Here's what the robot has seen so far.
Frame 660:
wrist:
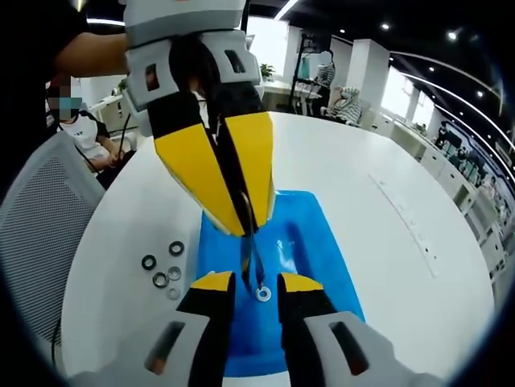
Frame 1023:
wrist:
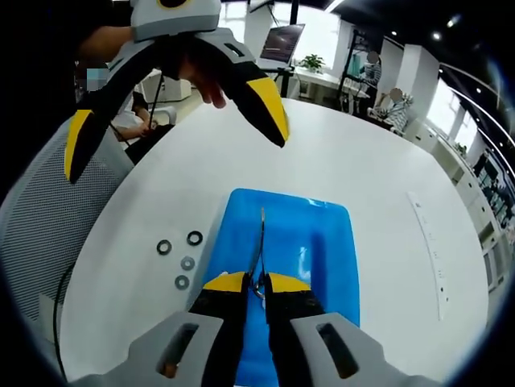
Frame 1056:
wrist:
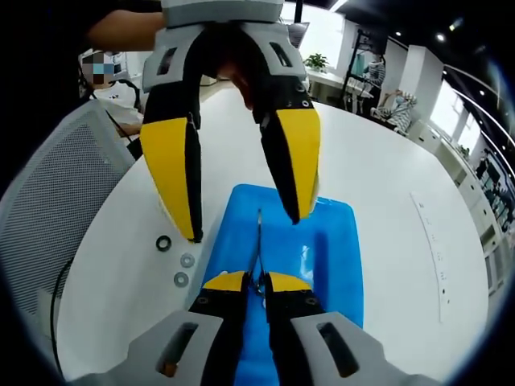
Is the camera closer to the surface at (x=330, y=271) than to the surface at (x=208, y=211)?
yes
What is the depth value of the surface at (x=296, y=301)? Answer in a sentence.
It's roughly 2.7 inches from the lens.
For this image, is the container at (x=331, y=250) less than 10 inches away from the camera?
yes
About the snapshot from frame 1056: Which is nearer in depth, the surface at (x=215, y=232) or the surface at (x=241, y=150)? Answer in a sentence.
The surface at (x=215, y=232) is closest.
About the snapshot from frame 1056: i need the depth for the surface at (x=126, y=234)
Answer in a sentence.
That's 6.4 inches.
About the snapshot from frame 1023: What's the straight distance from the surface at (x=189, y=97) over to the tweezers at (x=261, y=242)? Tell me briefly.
About 141.3 inches.
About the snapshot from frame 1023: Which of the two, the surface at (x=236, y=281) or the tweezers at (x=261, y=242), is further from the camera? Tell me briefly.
The tweezers at (x=261, y=242).
